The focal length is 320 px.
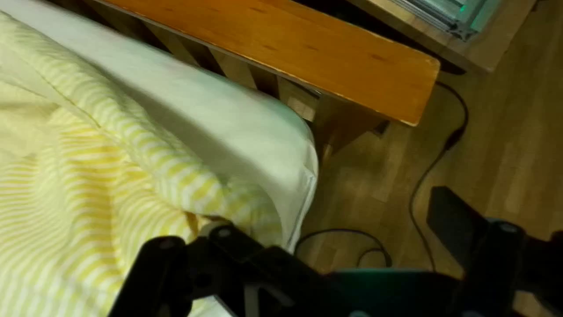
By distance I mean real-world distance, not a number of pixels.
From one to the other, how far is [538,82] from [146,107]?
147.7 cm

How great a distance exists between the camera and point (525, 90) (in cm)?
127.1

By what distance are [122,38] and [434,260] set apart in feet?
4.09

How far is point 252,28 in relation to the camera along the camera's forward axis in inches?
11.89

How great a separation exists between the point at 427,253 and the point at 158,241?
4.257 feet

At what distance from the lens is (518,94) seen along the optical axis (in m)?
1.27

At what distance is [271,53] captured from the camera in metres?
0.30

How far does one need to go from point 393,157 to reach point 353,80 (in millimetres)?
1043

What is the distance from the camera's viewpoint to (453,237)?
5.40 inches

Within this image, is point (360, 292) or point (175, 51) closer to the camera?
point (360, 292)

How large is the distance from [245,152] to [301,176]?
3.37 inches

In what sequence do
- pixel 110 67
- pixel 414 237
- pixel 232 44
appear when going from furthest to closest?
1. pixel 414 237
2. pixel 110 67
3. pixel 232 44

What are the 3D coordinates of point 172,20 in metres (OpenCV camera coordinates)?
(-0.104, -0.132, 0.304)

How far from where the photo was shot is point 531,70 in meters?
1.28

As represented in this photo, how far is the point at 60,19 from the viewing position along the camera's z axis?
0.42m

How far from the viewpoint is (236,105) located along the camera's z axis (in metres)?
0.42

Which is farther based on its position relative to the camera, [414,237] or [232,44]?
[414,237]

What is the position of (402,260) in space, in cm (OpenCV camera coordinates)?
(45.2, 37.8, 122.0)

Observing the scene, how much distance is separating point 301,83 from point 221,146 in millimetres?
157

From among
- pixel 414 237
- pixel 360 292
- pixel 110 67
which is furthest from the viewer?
pixel 414 237

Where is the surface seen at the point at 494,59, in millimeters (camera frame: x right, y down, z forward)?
(262, -126, 402)

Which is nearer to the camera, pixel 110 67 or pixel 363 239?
pixel 110 67

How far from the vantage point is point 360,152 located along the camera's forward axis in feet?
4.19
